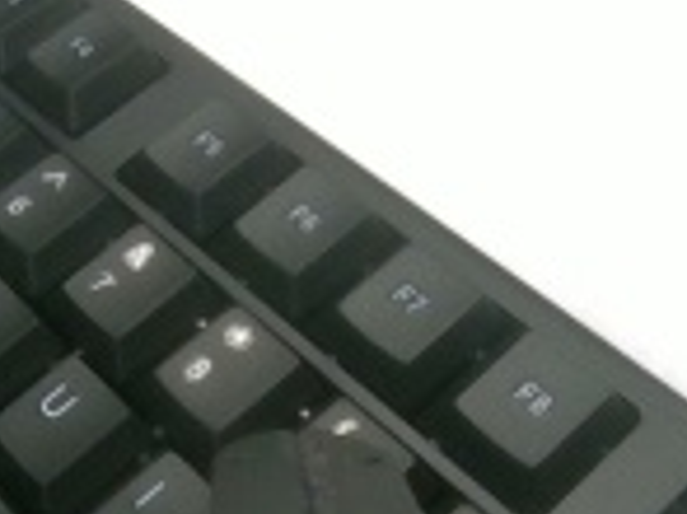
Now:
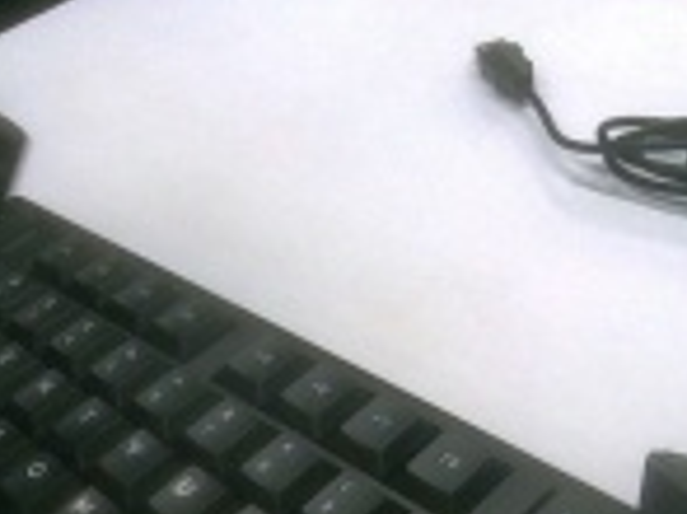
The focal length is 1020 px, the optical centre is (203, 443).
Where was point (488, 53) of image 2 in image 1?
out of view
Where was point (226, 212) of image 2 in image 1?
out of view
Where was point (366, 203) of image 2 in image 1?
out of view
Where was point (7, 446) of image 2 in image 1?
out of view
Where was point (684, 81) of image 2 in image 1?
out of view
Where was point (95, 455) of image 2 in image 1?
out of view
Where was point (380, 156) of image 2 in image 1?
out of view
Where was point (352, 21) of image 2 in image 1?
out of view
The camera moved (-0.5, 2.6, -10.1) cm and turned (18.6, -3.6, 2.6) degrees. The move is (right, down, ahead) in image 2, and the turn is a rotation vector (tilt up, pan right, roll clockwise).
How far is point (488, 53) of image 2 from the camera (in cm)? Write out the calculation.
In image 1: out of view, so can't triangulate
Depth ≈ 37.0 cm
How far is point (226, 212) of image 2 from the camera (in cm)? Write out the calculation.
In image 1: out of view, so can't triangulate
Depth ≈ 34.3 cm
